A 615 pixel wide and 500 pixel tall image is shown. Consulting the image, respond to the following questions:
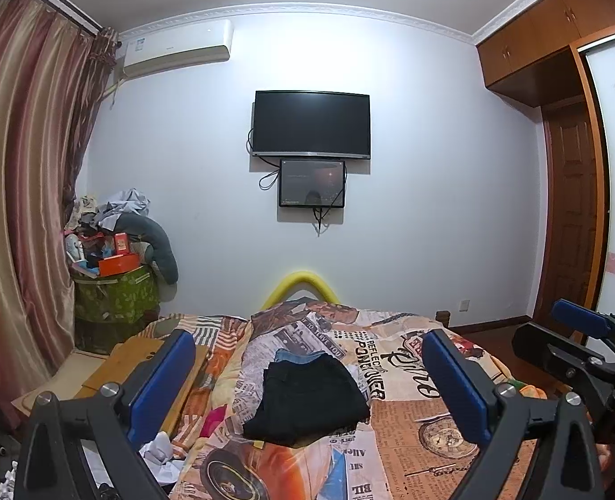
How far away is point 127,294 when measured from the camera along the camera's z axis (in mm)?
1290

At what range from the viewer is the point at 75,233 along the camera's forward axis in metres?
1.337

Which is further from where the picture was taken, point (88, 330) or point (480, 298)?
point (480, 298)

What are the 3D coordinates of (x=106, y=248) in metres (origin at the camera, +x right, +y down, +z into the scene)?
(-1.212, -0.014, 1.330)

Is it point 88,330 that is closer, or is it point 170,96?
point 88,330

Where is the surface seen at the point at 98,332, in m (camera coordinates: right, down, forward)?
(-1.362, 0.531, 1.345)

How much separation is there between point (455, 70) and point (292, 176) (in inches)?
62.46

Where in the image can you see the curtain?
[8,216]

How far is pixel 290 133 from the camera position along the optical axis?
1570mm

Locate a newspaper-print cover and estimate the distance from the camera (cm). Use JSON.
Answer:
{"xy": [396, 457], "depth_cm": 35.3}

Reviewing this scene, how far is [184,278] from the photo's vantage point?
5.679 feet

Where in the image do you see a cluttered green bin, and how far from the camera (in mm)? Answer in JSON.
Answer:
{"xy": [115, 297], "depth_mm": 1252}

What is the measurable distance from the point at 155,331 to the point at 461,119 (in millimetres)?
2327

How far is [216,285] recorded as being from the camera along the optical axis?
1752 millimetres

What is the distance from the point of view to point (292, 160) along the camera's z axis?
1.598 meters

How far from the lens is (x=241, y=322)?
3.722ft

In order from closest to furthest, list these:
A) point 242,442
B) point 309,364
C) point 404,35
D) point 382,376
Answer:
point 242,442
point 382,376
point 309,364
point 404,35

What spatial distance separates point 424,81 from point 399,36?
42.8 cm

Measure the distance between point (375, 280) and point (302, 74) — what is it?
58.21 inches

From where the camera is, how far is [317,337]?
0.863 metres
